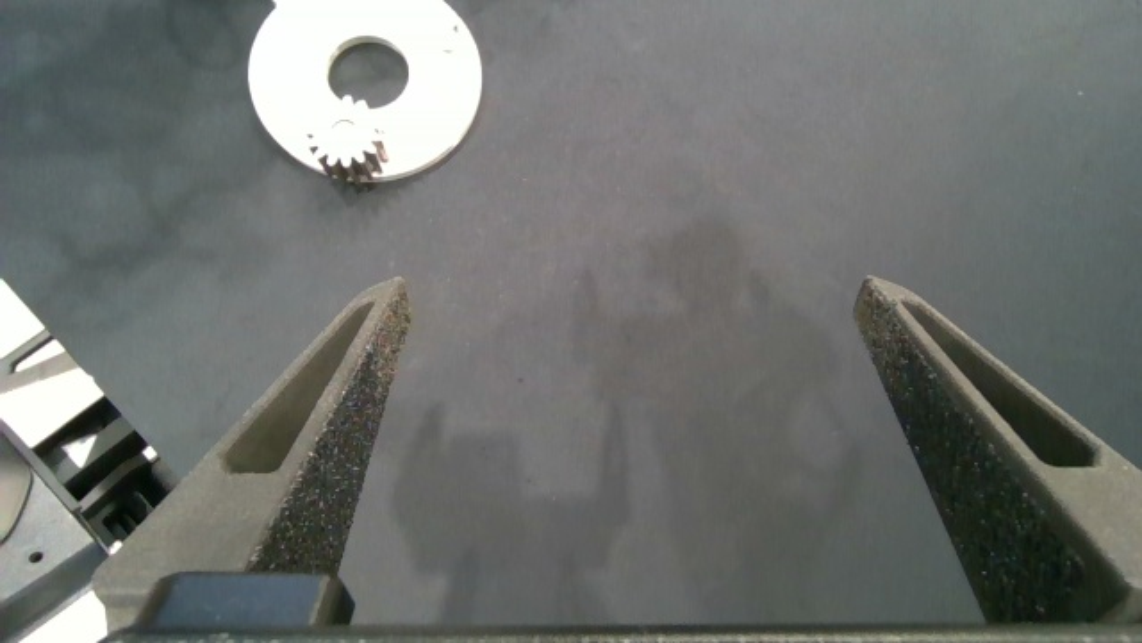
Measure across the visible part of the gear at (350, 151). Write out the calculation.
Actual span ≈ 4.3 cm
Opposite edges: (334, 117), (366, 183)
Apparent span = sqrt((366 - 334)^2 + (183 - 117)^2) = 73 px
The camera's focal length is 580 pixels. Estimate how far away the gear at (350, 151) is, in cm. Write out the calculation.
Distance = focal length * actual span / apparent span = 580 * 4.3 / 73 = 34.2 cm
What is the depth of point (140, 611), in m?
0.062
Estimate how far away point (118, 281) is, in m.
0.324
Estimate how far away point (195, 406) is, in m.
0.319
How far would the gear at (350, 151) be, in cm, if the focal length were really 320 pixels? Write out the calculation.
Distance = focal length * actual span / apparent span = 320 * 4.3 / 73 = 18.8 cm
